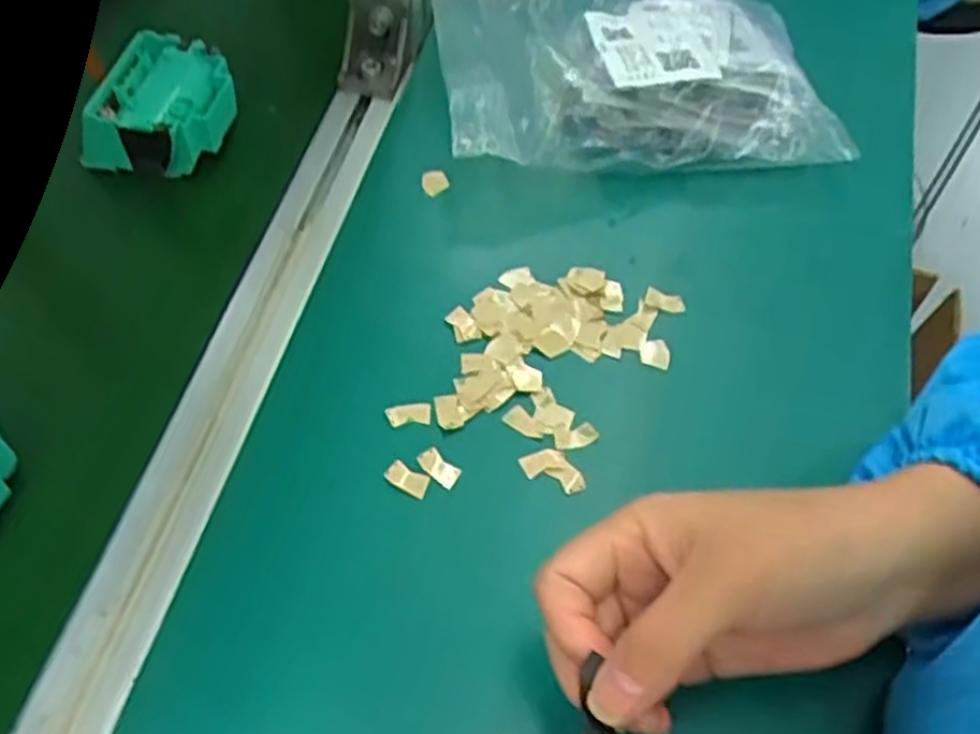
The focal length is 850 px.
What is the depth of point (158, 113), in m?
0.447
